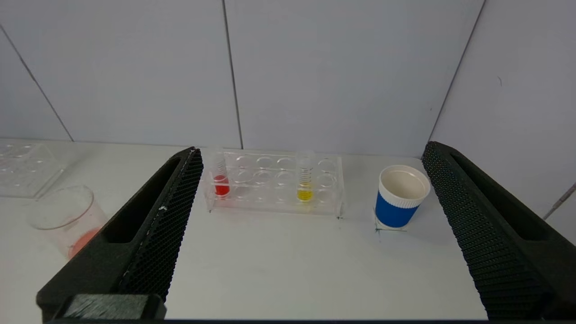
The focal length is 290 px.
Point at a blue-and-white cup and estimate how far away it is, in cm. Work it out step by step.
Location: (405, 183)
Opposite edges: (398, 228), (407, 166)
Apparent size = √((407 - 398)² + (228 - 166)²) = 63 px
Physical size ≈ 10.3 cm
Depth = focal length · physical size / apparent size = 290 · 10.3 / 63 = 47.4 cm
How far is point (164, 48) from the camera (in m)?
0.512
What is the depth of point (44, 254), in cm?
46.1
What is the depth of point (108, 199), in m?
0.547
